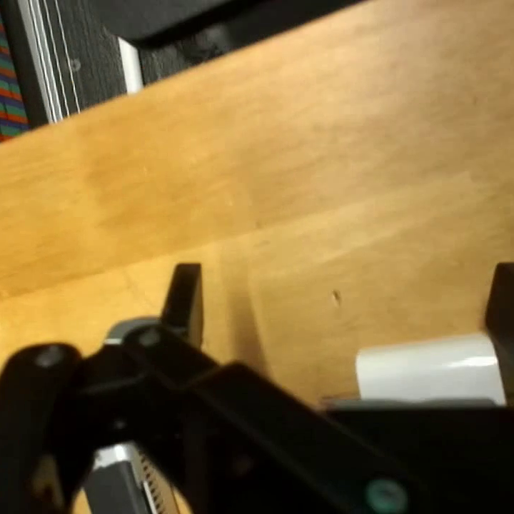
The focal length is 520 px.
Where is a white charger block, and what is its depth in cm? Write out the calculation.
Position in the image: (432, 370)
Edge pixels: (355, 369), (499, 369)
Span in the image = 499 - 355 = 144 px
True span ≈ 4.2 cm
Distance = focal length × true span / span in the image = 520 × 4.2 / 144 = 15.2 cm
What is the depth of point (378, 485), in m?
0.07
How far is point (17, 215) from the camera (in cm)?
23.5
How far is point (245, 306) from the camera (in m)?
0.20
